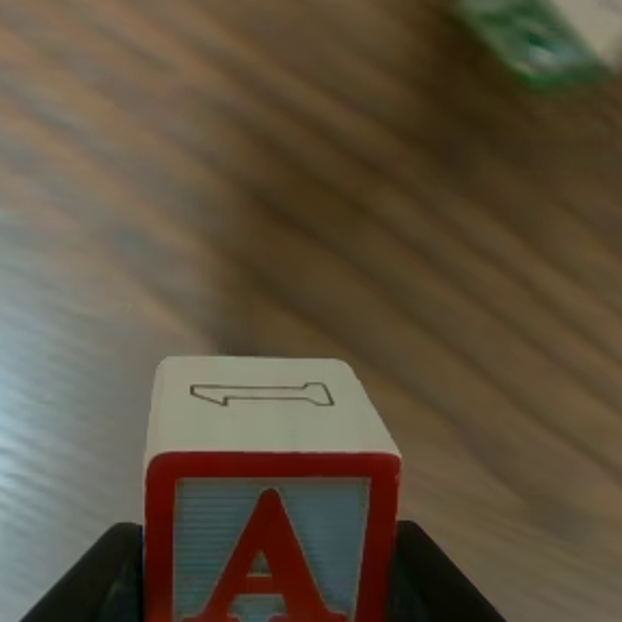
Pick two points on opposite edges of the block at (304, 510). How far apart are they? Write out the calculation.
Actual span ≈ 2.9 cm
Opposite edges: (145, 510), (396, 510)
Span in pixels = 396 - 145 = 251 px
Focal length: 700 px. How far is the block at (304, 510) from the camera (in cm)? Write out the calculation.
Distance = focal length * actual span / span in pixels = 700 * 2.9 / 251 = 8.1 cm
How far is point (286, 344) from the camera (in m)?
0.171
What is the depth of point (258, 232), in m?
0.166
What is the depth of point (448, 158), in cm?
17.0
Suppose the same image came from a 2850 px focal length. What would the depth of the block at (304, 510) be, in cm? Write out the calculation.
Distance = focal length * actual span / span in pixels = 2850 * 2.9 / 251 = 32.9 cm
